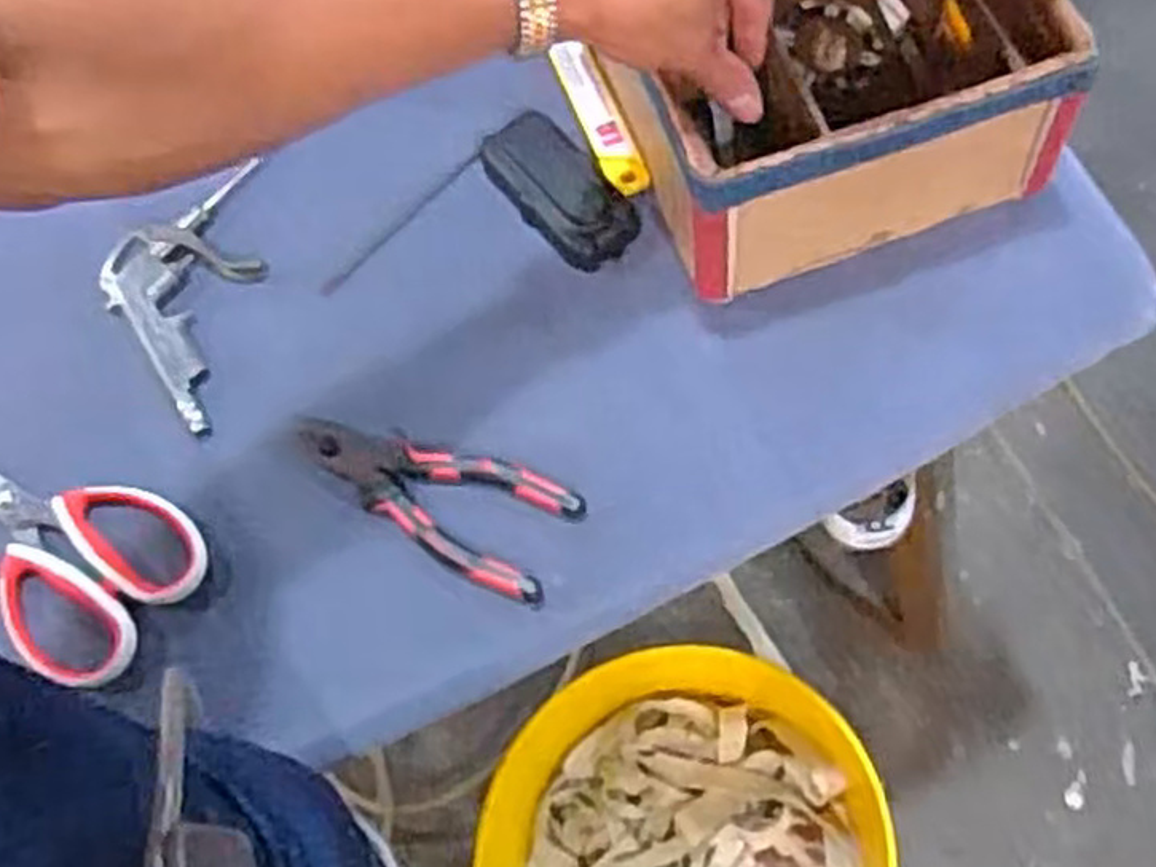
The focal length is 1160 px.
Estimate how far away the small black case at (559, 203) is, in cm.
69.3
